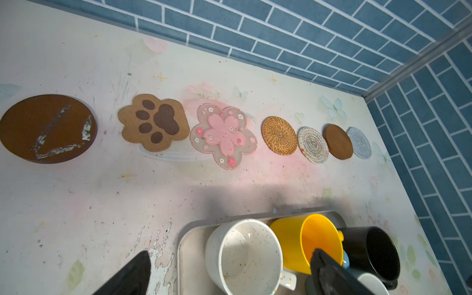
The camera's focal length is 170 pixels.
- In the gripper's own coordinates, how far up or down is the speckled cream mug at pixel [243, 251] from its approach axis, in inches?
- Down: 7.1 in
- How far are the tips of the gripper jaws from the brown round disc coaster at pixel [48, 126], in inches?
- Approximately 13.2 in
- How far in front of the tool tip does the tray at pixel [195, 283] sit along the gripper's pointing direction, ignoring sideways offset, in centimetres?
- Approximately 8.2 cm
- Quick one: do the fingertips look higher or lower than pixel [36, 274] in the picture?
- Higher
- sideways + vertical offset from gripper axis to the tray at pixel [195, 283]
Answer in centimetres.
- Left: 5.4 cm, down: 18.9 cm
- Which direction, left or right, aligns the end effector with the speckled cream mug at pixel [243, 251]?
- Right
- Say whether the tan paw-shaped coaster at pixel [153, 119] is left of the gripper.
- Yep
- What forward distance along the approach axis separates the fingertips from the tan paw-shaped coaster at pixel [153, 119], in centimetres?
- Approximately 25.4 cm
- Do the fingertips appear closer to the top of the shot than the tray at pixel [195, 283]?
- Yep
